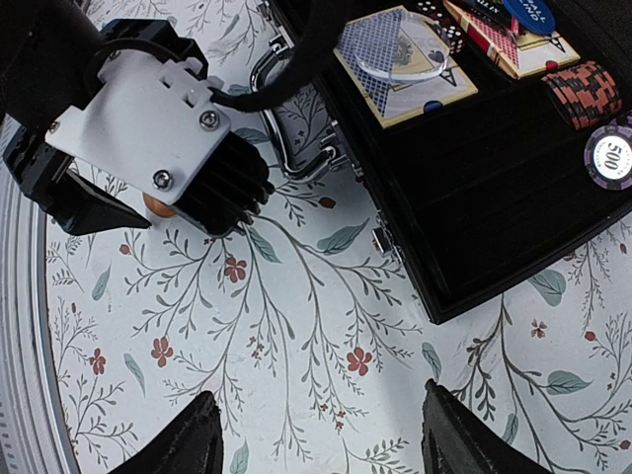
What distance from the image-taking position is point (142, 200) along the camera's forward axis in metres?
0.221

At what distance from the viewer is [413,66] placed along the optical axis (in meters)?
0.178

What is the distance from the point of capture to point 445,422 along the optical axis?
2.95 inches

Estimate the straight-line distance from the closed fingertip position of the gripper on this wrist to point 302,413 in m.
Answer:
0.086

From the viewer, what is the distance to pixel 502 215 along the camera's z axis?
165 mm

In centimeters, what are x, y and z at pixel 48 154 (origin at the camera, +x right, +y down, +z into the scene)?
(-11.6, -3.5, 11.0)

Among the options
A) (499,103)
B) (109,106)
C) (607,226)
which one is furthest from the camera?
(499,103)

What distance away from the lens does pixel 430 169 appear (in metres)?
0.173

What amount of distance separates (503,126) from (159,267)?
0.774 feet

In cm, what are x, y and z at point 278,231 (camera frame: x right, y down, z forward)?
(-2.2, -0.2, 19.5)

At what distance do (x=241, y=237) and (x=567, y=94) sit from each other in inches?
8.26

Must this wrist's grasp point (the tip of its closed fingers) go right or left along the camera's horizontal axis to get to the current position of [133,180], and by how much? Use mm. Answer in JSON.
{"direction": "left", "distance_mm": 61}

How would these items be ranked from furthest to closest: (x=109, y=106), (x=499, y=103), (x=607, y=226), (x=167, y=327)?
(x=167, y=327), (x=499, y=103), (x=607, y=226), (x=109, y=106)

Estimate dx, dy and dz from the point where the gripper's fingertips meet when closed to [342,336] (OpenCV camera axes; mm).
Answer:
(12, 2, 81)

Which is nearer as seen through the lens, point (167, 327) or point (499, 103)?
point (499, 103)

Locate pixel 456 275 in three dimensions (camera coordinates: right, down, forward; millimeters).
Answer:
(69, 20, 157)

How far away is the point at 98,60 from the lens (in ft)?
0.333

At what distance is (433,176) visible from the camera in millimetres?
171

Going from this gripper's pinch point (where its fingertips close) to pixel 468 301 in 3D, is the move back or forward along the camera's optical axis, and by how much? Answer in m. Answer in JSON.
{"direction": "forward", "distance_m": 0.043}

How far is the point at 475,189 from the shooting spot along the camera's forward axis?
0.159 m

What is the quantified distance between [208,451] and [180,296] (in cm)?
13.1

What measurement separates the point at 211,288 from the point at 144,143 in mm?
113

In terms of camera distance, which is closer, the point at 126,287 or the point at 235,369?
the point at 235,369

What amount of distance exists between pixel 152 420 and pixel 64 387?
95 mm

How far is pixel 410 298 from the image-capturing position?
0.172 m

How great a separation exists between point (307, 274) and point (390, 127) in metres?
0.092
